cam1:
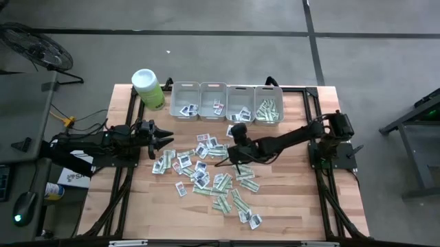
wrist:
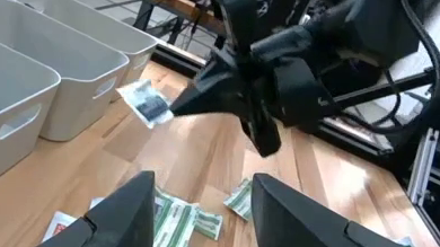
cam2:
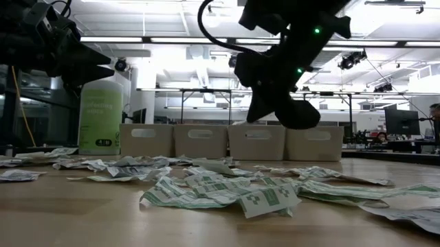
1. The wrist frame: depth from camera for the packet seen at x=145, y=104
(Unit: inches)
About 14.5 inches
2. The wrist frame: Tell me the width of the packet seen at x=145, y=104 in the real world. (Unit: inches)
About 2.1 inches
